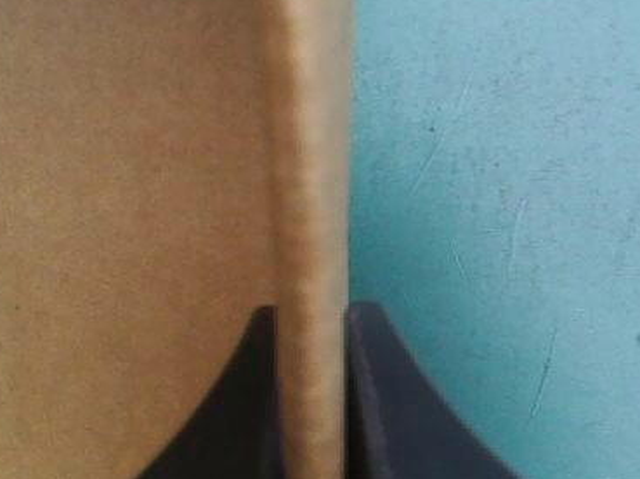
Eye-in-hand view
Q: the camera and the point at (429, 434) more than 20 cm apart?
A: no
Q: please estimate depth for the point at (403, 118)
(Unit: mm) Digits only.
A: 372
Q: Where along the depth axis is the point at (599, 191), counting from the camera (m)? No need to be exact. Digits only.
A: 0.35
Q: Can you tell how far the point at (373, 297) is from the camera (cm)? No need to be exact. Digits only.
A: 36
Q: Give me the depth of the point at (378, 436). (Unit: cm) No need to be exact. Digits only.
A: 9
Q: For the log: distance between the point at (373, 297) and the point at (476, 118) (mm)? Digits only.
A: 88
